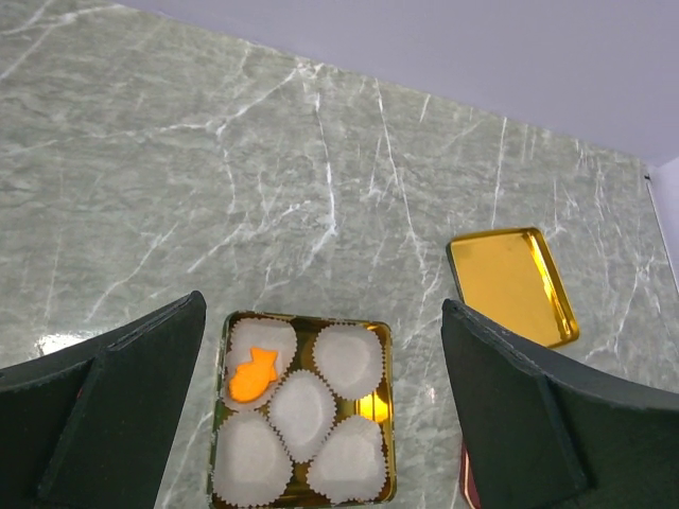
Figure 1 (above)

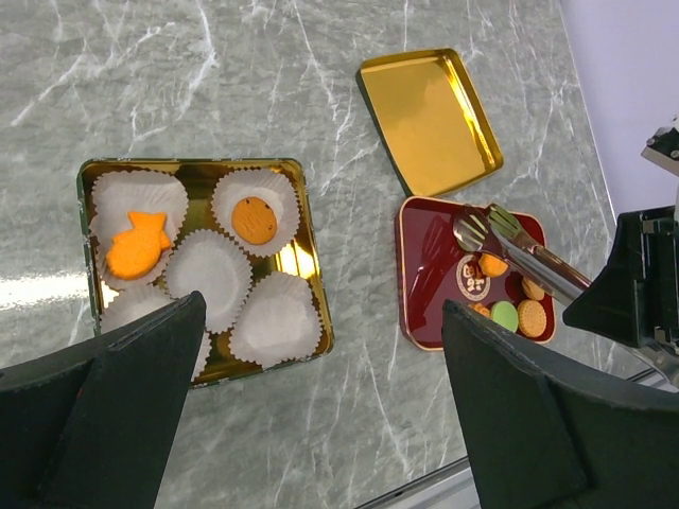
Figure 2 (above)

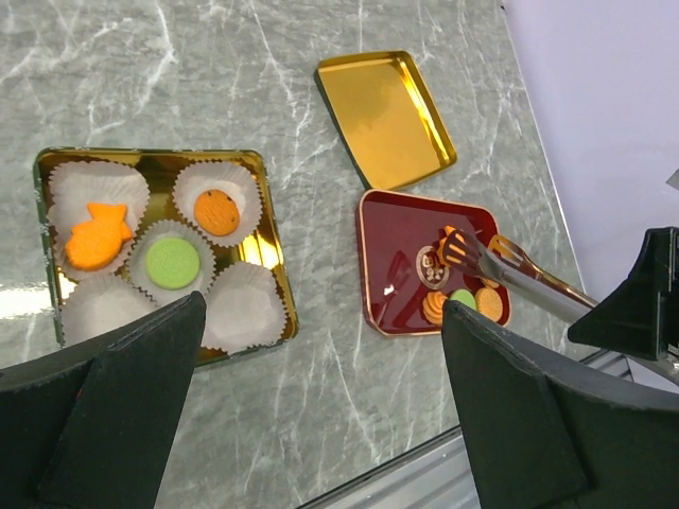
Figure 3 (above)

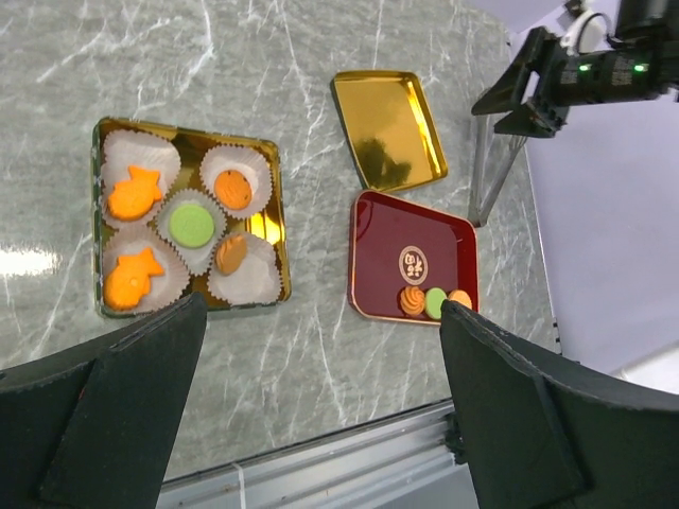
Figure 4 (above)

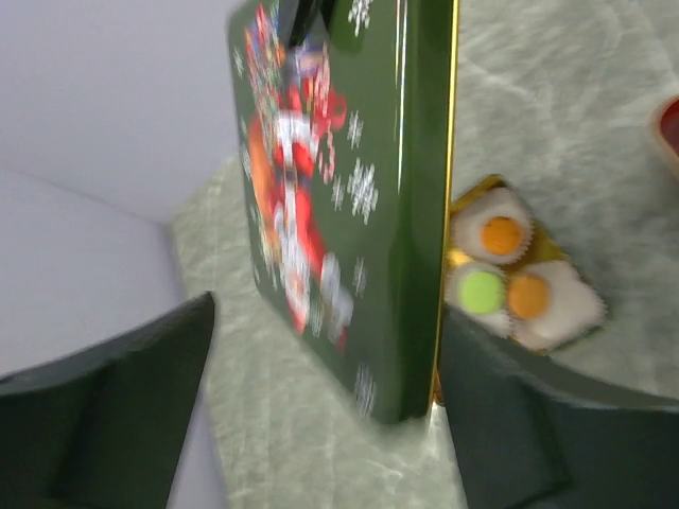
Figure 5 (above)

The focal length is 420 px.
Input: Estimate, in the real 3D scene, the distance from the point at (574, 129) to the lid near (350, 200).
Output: 15.4 in
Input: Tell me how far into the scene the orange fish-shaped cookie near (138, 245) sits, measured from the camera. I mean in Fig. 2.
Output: 12.4 in
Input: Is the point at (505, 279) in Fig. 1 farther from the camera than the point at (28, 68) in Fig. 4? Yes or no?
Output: yes
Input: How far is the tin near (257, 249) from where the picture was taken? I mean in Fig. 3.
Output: 14.8 in
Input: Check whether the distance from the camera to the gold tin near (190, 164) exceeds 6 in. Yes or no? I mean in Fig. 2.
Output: yes
